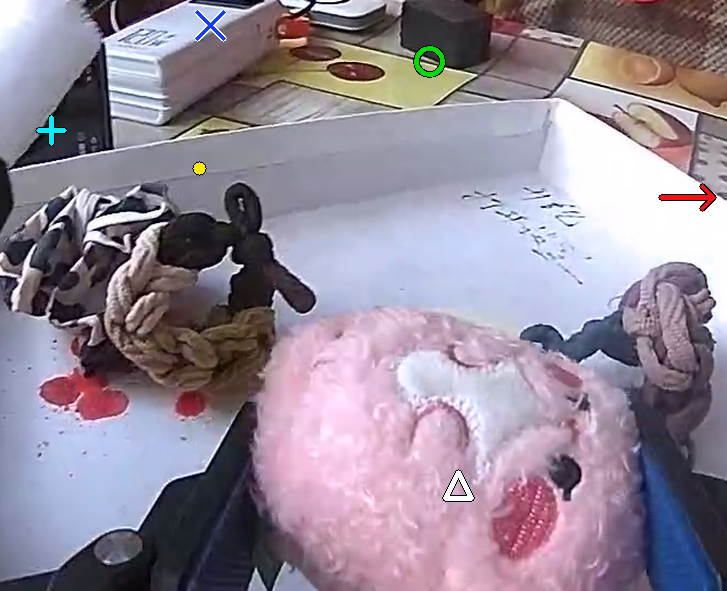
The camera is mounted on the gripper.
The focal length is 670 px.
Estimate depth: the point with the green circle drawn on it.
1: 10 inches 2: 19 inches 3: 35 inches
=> 2
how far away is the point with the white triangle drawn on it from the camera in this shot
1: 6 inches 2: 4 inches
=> 2
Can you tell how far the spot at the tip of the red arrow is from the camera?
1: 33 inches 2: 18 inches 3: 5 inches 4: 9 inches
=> 4
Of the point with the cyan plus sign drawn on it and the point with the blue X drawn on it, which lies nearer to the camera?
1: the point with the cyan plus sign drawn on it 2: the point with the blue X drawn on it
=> 1
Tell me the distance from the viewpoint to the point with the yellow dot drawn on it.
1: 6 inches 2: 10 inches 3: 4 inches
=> 2
